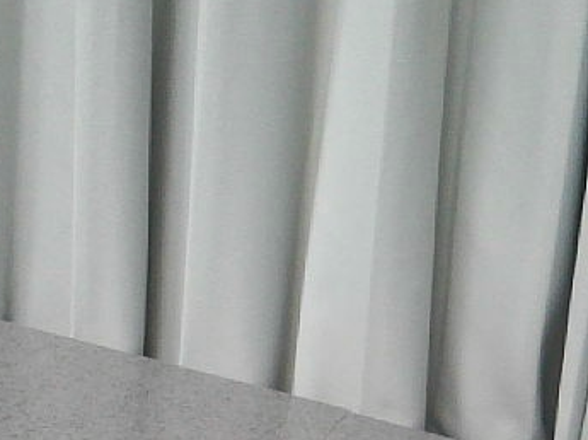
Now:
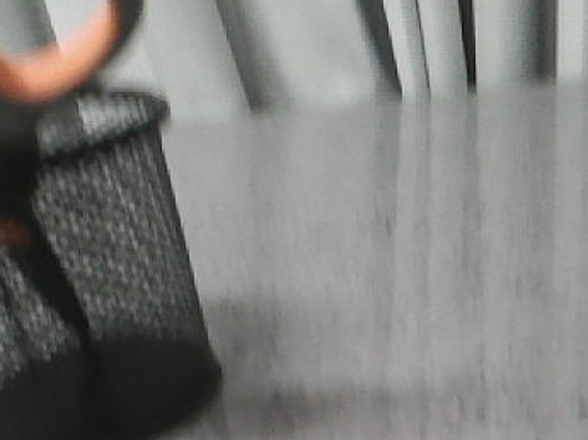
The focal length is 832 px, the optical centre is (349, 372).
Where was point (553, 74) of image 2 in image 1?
out of view
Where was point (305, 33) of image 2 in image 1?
[489, 385]
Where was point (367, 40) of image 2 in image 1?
[536, 407]
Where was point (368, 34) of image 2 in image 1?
[539, 404]
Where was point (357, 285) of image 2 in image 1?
out of view
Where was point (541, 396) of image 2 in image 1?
out of view
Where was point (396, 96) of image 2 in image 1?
out of view
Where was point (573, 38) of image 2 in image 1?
out of view
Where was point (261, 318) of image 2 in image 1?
out of view
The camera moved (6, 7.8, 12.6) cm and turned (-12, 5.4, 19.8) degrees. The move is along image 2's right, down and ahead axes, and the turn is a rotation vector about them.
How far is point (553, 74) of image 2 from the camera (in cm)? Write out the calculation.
Same point in image 1: out of view, so can't triangulate
Estimated depth ≈ 64.6 cm
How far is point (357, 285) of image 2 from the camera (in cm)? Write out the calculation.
Same point in image 1: out of view, so can't triangulate
Estimated depth ≈ 34.4 cm
